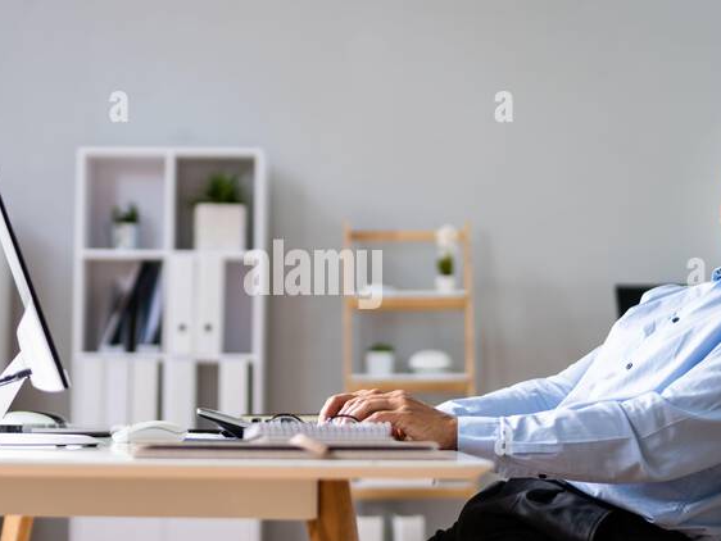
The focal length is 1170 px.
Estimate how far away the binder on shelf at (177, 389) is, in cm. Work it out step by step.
Endpoints: (181, 358), (179, 425)
True size ≈ 21.4 cm
Size in pixels = √((181 - 179)² + (425 - 358)²) = 67 px
Depth = focal length × true size / size in pixels = 1170 × 21.4 / 67 = 373.7 cm
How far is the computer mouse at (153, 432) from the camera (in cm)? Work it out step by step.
Endpoints: (110, 435), (187, 431)
True size ≈ 10.1 cm
Size in pixels = √((187 - 110)² + (435 - 431)²) = 77 px
Depth = focal length × true size / size in pixels = 1170 × 10.1 / 77 = 153.5 cm
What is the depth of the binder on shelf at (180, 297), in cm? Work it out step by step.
Endpoints: (179, 252), (178, 354)
True size ≈ 33.3 cm
Size in pixels = √((179 - 178)² + (354 - 252)²) = 102 px
Depth = focal length × true size / size in pixels = 1170 × 33.3 / 102 = 382.0 cm
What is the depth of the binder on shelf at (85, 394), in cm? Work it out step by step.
Endpoints: (87, 354), (88, 426)
True size ≈ 23.6 cm
Size in pixels = √((88 - 87)² + (426 - 354)²) = 72 px
Depth = focal length × true size / size in pixels = 1170 × 23.6 / 72 = 383.5 cm
